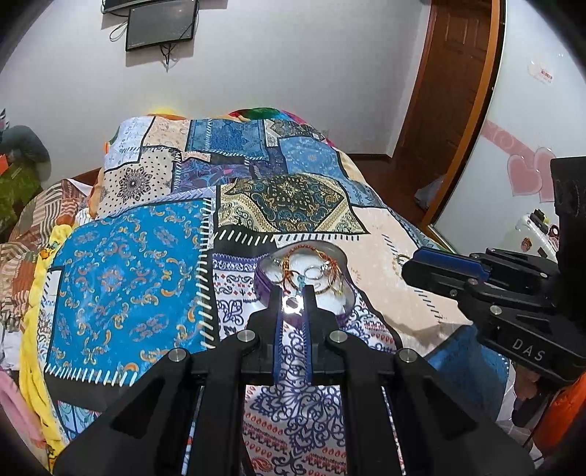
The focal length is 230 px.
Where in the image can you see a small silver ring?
(292, 304)

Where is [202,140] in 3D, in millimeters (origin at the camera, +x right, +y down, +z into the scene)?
(-283, -297, 615)

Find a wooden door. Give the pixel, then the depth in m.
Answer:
(450, 109), 1.282 m

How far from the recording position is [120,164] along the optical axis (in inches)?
17.18

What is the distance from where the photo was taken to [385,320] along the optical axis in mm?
205

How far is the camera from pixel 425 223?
1240 millimetres

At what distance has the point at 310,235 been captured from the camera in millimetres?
304

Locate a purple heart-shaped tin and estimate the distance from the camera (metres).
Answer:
(264, 286), 0.206 metres

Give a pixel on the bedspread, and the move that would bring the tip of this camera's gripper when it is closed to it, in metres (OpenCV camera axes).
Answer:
[132,286], offset (-0.172, 0.019, 0.061)

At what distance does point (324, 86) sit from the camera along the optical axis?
4.540 ft

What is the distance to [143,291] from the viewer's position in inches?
7.50

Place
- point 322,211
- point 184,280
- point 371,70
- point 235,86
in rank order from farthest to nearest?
point 371,70 → point 235,86 → point 322,211 → point 184,280

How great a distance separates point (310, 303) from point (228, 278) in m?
0.149

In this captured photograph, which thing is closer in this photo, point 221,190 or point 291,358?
point 291,358

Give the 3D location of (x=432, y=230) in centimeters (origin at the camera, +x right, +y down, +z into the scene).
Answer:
(86.0, -3.5, 121.0)

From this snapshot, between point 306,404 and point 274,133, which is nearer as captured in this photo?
point 306,404

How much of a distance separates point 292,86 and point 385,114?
100.6 centimetres

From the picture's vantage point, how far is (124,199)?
0.413m

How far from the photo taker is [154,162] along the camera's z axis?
478 millimetres

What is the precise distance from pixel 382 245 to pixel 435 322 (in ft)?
0.478

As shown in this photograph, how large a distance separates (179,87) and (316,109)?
1.000 m
